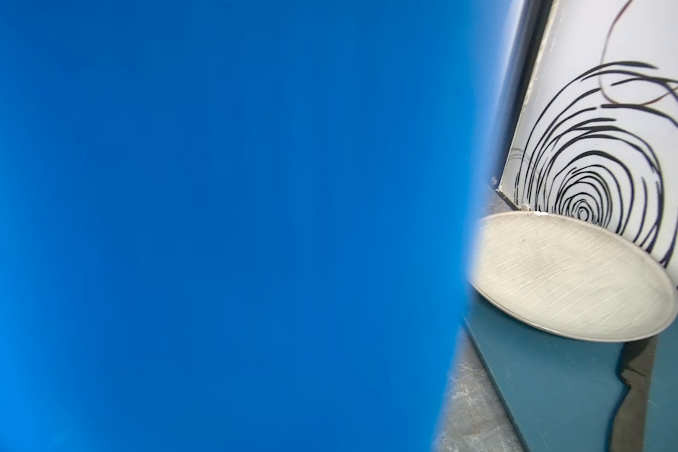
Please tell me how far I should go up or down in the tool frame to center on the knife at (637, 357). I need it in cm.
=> It's 11.3 centimetres down in the gripper's frame.
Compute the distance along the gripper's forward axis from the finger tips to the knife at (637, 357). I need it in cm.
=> Estimated 13.3 centimetres.
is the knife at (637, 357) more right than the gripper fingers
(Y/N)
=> Y.
